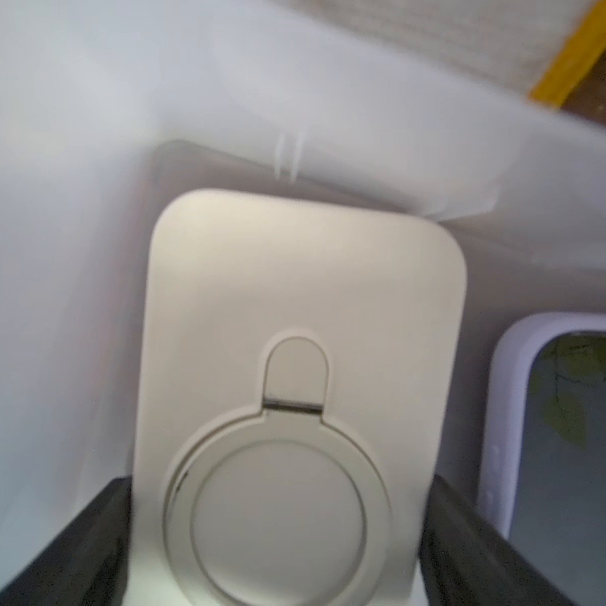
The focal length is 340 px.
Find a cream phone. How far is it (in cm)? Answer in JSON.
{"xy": [300, 272], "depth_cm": 7.5}
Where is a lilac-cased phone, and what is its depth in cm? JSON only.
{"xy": [601, 462], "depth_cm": 9.7}
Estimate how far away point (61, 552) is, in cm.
6.6
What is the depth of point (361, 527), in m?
0.08
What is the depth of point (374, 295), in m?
0.07
